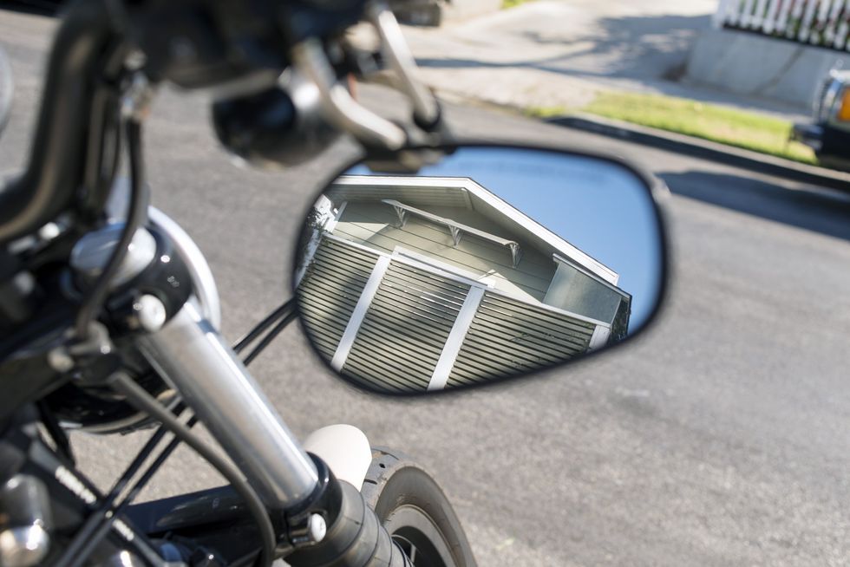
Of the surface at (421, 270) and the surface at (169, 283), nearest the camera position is the surface at (169, 283).
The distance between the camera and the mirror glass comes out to 48.9 centimeters.
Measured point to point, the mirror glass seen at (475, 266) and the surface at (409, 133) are 11.7 centimeters apart.
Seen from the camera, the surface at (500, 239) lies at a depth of 48.5 centimeters.
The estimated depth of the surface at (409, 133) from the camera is 38.1 centimeters.
